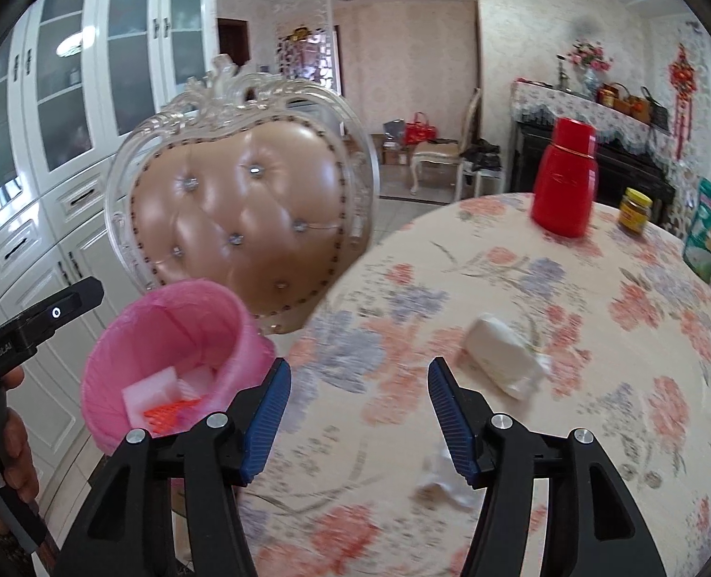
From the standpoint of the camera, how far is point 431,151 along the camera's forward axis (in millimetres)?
2454

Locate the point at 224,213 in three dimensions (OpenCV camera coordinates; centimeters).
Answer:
(-22.7, -13.0, 45.7)

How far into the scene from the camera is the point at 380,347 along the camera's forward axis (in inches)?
11.67

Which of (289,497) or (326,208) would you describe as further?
(326,208)

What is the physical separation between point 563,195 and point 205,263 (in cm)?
68.9

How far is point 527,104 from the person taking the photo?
1.56 m

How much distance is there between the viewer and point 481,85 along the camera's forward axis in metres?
1.89

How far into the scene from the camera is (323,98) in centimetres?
43.3

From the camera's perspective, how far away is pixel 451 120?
3.18 meters

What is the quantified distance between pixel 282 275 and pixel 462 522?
49.6cm

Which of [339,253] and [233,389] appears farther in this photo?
[339,253]

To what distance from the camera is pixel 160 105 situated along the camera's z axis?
971mm

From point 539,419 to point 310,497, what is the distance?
0.21 m

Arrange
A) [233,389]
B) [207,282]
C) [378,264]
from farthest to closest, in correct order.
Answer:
1. [378,264]
2. [207,282]
3. [233,389]

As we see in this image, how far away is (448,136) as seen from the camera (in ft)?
10.86

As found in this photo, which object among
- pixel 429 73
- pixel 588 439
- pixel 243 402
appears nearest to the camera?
pixel 588 439

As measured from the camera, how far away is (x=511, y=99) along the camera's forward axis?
1.76 m

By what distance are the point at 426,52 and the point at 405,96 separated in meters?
0.72

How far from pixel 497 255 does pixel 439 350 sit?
0.22 metres

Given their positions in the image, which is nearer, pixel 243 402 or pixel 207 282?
pixel 243 402

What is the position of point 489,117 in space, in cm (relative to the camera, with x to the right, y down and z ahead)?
(115.0, -148.0, 200.1)

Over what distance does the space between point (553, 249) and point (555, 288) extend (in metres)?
0.12

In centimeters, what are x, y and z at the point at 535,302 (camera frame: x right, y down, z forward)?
(23.6, 1.8, 33.0)
